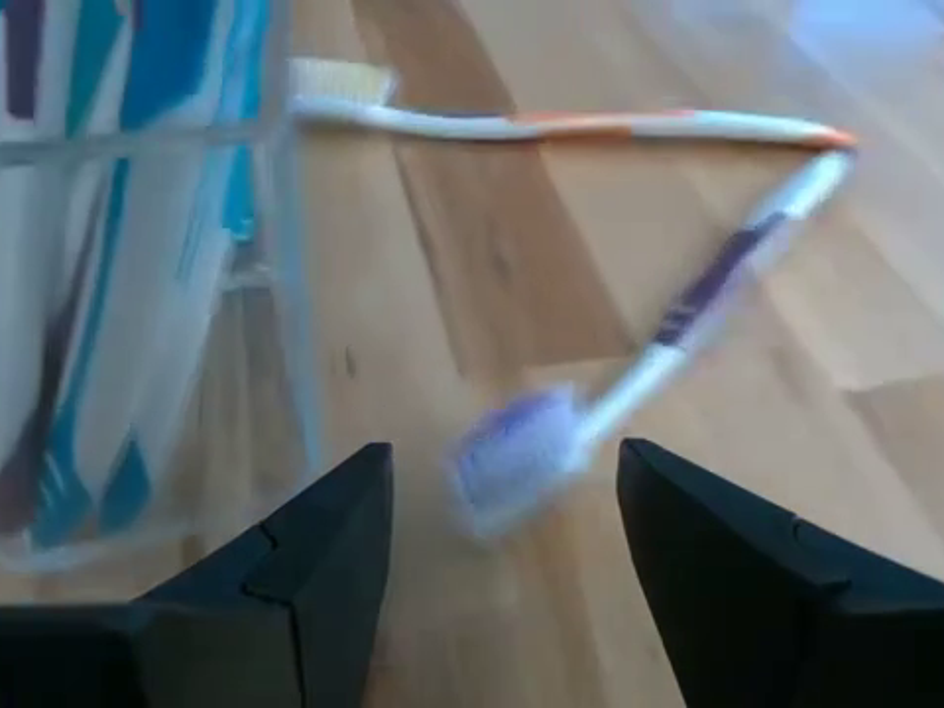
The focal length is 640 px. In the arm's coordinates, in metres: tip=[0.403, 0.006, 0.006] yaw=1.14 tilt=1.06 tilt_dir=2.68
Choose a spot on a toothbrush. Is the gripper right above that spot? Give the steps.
Toothbrush: pixel (524, 453)
Going straight down, the gripper lands at: (507, 501)
Offset right in the picture ≈ 0.003 m
Offset up in the picture ≈ 0.008 m
Picture right, in the arm's axes = (cos(yaw), sin(yaw)) = (cos(1.14), sin(1.14)) = (0.418, 0.909)
Picture up, in the arm's axes = (-sin(yaw), cos(yaw)) = (-0.909, 0.418)
Move = offset right × picture right + offset up × picture up = 0.003 × (0.418, 0.909) + 0.008 × (-0.909, 0.418) = (-0.006, 0.006) m
Target = tip + move = (0.403, 0.006) + (-0.006, 0.006) = (0.397, 0.012) m
Length of the move = √((-0.006)² + 0.006²) = 0.008 m
Lined up (within 0.02 m)? 0.008 < 0.02, so yes
